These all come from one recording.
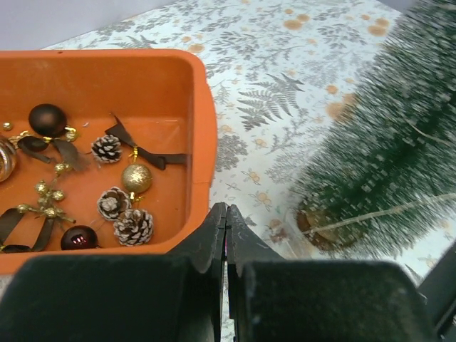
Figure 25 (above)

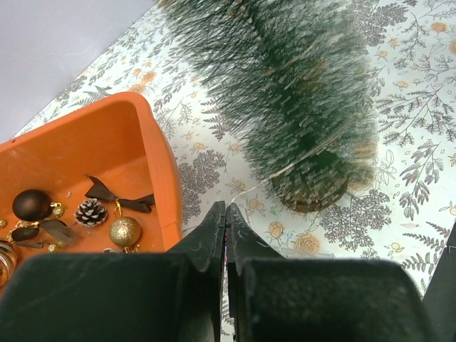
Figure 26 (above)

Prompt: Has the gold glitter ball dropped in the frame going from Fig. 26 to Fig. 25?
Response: No

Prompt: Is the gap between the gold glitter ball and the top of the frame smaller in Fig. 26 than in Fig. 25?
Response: No

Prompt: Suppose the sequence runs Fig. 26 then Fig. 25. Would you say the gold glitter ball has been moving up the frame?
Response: Yes

